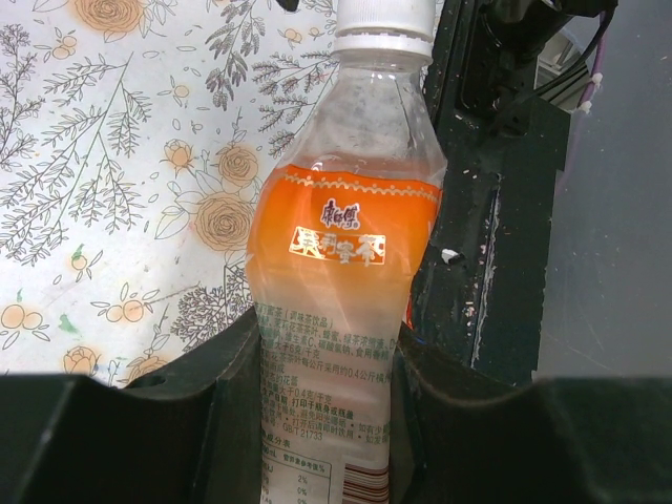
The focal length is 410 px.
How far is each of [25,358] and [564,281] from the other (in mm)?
379

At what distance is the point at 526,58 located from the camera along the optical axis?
36.6 centimetres

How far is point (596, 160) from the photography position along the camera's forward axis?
0.382 m

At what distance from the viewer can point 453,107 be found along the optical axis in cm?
35.0

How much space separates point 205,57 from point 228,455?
29.0cm

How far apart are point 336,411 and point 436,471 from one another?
39 mm

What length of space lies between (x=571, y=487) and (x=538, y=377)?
31.9cm

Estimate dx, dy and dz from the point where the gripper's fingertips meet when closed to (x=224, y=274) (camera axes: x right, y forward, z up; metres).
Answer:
(-0.064, 0.111, 0.006)

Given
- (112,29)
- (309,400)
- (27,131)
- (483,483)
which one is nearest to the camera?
(483,483)

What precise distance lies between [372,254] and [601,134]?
407mm

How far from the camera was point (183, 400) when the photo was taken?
0.053 meters

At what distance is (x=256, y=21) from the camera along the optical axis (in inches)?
12.24

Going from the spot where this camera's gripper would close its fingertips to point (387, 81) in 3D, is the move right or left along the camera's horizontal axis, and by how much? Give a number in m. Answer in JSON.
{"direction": "right", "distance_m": 0.018}

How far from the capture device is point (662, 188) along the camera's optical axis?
40.0cm

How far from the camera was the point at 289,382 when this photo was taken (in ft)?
0.330

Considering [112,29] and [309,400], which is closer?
[309,400]

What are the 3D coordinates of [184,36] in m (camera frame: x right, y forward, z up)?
(-0.103, 0.291, 0.157)

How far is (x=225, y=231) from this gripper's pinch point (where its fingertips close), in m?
0.139

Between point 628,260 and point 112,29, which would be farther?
point 628,260

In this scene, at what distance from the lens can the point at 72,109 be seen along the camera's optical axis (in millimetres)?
258

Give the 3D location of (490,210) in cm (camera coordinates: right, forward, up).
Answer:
(13.3, 33.5, 3.7)

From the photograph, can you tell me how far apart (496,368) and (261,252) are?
0.255 metres

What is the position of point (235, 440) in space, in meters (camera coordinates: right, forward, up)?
(-0.018, 0.079, -0.036)

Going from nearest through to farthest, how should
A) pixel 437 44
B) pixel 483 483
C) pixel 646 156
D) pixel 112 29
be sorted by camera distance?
pixel 483 483 < pixel 112 29 < pixel 437 44 < pixel 646 156

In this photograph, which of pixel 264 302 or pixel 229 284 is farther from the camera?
pixel 229 284

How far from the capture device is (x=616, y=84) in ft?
1.366

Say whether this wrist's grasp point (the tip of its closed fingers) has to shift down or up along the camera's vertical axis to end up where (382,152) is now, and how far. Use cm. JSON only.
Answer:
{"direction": "up", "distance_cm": 4.4}
